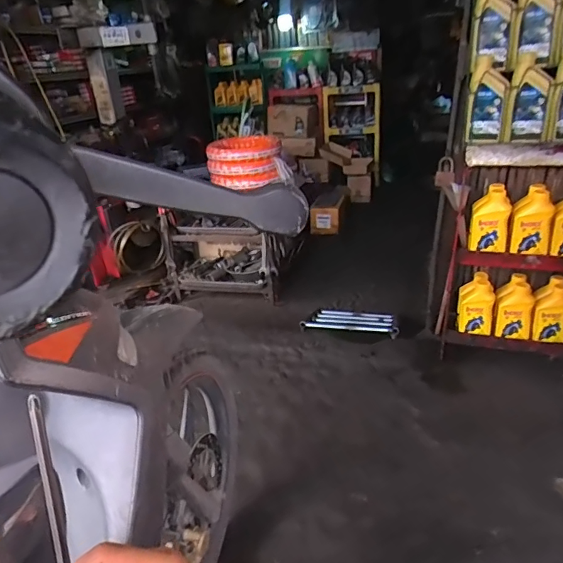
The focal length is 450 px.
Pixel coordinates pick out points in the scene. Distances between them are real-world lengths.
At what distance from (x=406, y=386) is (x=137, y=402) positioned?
1270 mm

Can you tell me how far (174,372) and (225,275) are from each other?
5.259ft

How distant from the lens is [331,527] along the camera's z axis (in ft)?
3.519

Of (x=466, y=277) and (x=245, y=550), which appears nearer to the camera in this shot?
(x=245, y=550)

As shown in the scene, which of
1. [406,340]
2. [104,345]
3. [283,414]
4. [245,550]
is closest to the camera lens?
[104,345]

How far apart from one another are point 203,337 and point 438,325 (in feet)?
2.969

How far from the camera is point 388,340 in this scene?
184.8 cm

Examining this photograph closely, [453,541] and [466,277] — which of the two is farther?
[466,277]

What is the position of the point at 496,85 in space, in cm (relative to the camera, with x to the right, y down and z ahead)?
(54.0, -49.3, 113.8)

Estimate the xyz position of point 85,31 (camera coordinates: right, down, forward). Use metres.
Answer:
(-1.047, -1.339, 2.427)

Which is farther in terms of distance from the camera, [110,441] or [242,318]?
[242,318]

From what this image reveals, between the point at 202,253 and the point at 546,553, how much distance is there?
6.802 feet

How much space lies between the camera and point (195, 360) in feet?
2.834

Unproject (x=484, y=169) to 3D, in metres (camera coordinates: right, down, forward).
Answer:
(0.624, -0.344, 1.398)

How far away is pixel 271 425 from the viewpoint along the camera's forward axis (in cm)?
142.3

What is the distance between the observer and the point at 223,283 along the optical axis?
240.0 centimetres

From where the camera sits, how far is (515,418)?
1515 mm

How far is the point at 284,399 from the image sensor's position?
1.506 m

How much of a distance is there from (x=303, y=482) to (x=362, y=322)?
94.0 cm

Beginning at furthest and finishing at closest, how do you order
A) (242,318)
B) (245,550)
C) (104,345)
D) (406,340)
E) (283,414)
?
(242,318), (406,340), (283,414), (245,550), (104,345)

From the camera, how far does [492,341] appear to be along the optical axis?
5.118 ft

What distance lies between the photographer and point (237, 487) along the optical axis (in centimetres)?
117.4

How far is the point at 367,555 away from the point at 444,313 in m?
0.865
